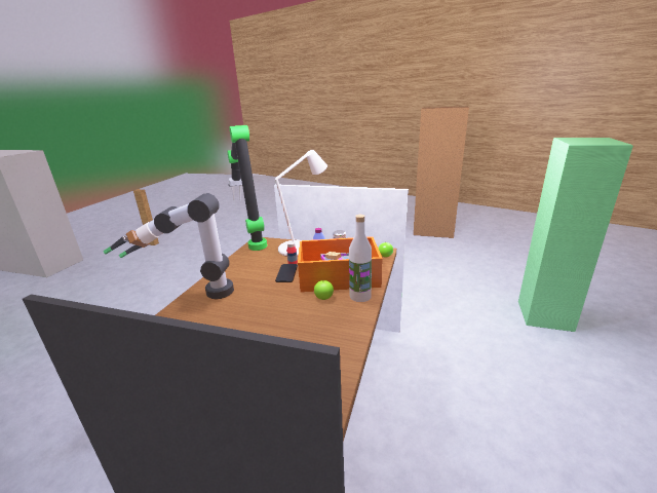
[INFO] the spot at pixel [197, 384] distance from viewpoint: 0.7 m
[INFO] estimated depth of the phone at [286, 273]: 1.4 m
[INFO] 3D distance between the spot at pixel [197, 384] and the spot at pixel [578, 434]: 1.6 m
